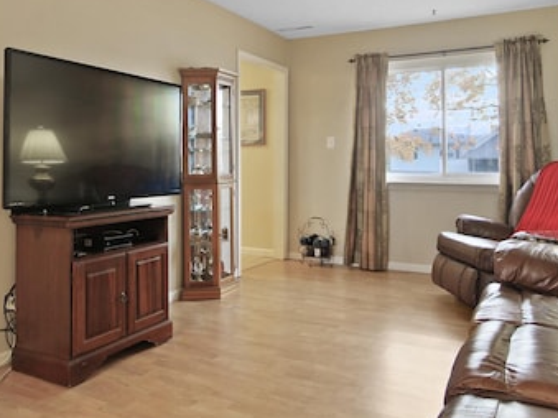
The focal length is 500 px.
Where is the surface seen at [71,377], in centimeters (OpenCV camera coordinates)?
(-101, 81, 250)

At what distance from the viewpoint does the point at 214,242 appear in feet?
13.4

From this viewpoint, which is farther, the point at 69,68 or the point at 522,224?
the point at 522,224

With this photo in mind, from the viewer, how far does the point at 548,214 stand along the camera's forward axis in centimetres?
380

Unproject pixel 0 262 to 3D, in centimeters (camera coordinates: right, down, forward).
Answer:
(-148, 28, 268)

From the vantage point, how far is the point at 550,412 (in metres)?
1.35

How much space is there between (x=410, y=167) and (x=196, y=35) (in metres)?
2.50

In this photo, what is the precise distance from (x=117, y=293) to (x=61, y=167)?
0.75 m

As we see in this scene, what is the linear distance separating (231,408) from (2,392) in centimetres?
111

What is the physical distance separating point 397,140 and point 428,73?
2.42 ft

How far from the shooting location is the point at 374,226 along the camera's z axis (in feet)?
16.7

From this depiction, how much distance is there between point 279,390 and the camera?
2.46 meters

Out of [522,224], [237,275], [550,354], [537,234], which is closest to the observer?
[550,354]

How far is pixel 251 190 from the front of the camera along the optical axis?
5.83 meters

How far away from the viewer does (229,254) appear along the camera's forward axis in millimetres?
4527

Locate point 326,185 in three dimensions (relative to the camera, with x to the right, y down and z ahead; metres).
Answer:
(0.51, -0.27, 5.44)

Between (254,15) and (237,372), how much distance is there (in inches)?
129

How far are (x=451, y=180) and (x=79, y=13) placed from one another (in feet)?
11.8

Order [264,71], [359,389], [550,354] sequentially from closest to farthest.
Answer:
[550,354]
[359,389]
[264,71]

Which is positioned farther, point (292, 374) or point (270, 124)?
point (270, 124)

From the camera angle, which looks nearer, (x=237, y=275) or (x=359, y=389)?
(x=359, y=389)

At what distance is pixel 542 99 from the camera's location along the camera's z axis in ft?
14.4

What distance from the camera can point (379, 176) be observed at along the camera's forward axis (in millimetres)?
5058
